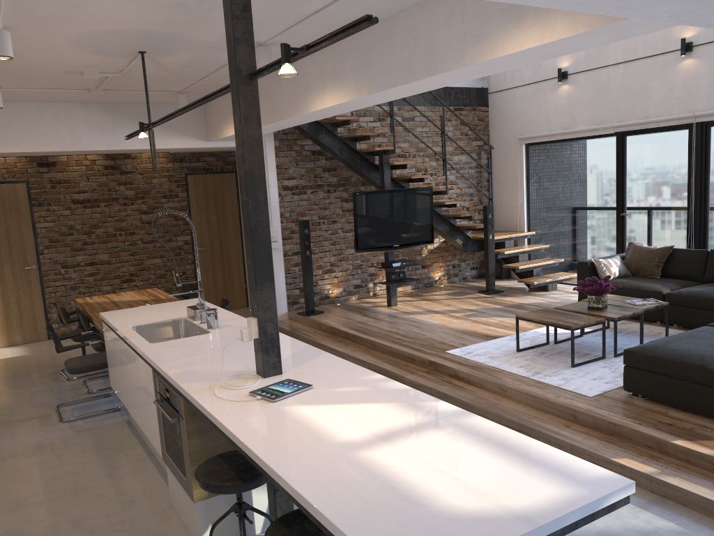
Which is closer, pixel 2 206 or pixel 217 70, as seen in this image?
pixel 217 70

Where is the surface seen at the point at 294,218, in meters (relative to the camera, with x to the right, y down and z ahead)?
(-0.82, -0.77, 8.11)

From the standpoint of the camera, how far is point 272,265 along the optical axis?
2.98 m

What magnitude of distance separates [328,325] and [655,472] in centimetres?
428

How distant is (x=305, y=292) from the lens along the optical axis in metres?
7.89

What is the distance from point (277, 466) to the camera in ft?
6.71

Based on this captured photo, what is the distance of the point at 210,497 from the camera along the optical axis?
3.14m

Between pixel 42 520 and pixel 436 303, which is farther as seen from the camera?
pixel 436 303

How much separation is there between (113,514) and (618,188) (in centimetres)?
691

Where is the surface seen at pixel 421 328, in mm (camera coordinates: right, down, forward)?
(709, 558, 6795)

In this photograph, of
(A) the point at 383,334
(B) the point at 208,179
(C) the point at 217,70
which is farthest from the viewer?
(B) the point at 208,179

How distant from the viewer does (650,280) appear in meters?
6.68

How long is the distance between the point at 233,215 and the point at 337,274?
82.7 inches

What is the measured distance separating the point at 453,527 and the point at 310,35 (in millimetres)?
3675

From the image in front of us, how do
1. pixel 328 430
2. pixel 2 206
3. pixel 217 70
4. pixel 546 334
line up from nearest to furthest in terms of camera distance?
pixel 328 430
pixel 217 70
pixel 546 334
pixel 2 206

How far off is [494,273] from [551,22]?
5.82 metres

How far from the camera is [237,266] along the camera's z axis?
9602mm

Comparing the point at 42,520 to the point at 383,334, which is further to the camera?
the point at 383,334

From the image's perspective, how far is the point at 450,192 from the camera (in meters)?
9.40

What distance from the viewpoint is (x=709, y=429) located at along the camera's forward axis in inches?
148

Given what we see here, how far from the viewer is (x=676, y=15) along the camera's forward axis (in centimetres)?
186

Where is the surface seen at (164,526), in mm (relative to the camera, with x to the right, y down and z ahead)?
(-1069, 1385, 3442)

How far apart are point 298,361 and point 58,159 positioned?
6438 mm
